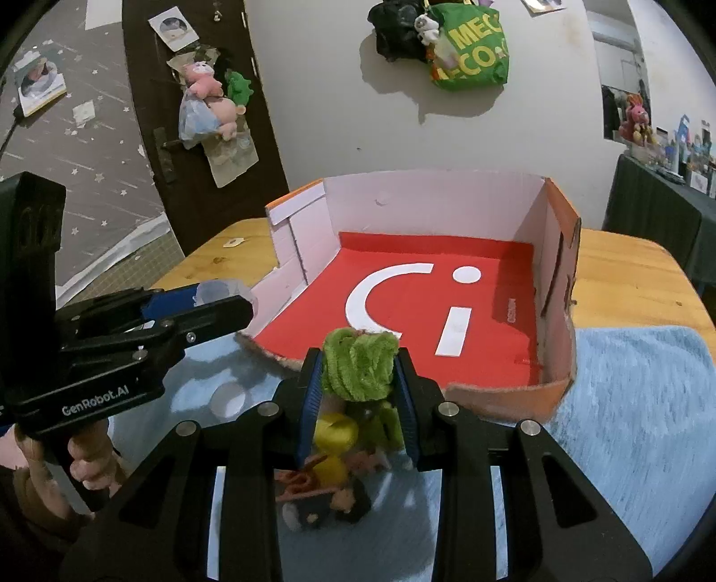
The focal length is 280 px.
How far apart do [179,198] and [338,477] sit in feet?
4.18

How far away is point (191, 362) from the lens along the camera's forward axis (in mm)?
265

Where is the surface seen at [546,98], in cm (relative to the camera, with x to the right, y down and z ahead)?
(80.0, -78.7, 74.2)

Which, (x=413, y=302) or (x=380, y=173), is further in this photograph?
(x=380, y=173)

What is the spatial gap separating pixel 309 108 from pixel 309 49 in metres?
0.35

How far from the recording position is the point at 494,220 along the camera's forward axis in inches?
11.01

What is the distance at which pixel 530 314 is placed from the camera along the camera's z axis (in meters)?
0.22

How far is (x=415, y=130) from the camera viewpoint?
3.709 feet

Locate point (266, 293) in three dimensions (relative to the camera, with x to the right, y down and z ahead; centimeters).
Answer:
(-9.5, 0.8, 28.2)

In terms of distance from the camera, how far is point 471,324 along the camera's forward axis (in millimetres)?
231

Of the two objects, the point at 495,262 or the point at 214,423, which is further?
the point at 495,262

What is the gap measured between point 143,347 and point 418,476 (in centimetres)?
16.7

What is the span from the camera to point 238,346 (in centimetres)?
27.4

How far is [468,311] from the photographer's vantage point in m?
0.25

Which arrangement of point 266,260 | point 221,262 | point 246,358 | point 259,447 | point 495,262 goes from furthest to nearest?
point 221,262 → point 266,260 → point 495,262 → point 246,358 → point 259,447

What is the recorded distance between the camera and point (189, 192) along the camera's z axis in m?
1.05

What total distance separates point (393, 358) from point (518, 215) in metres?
0.25
